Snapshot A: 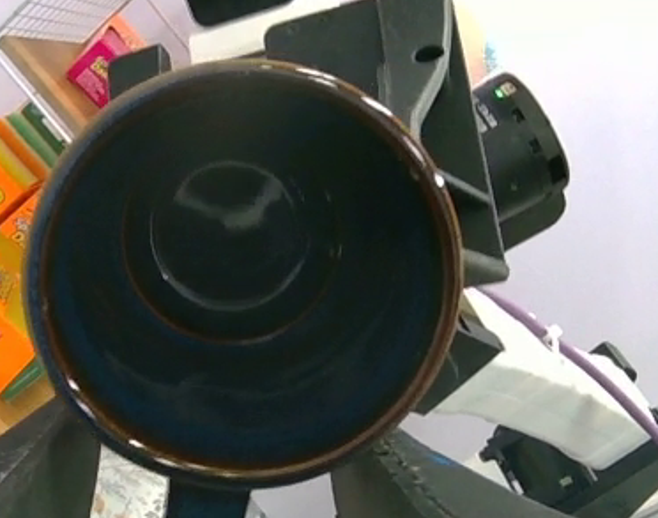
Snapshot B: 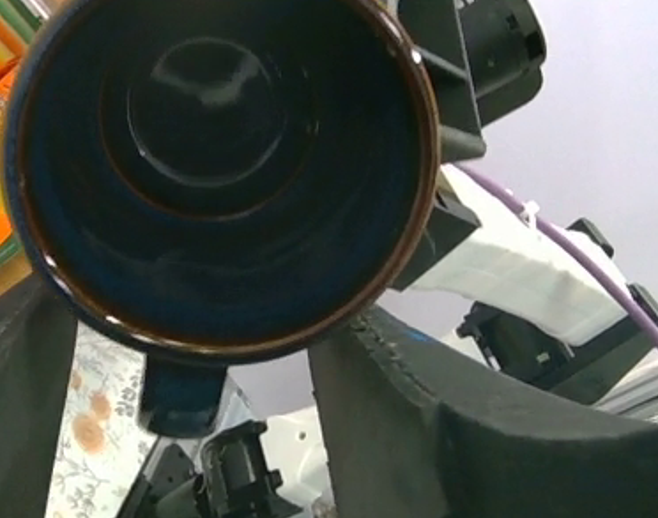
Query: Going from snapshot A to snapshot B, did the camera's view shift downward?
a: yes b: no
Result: a
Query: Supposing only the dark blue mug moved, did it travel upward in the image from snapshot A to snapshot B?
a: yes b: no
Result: a
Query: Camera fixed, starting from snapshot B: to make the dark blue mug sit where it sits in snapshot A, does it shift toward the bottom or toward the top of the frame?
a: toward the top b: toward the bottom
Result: b
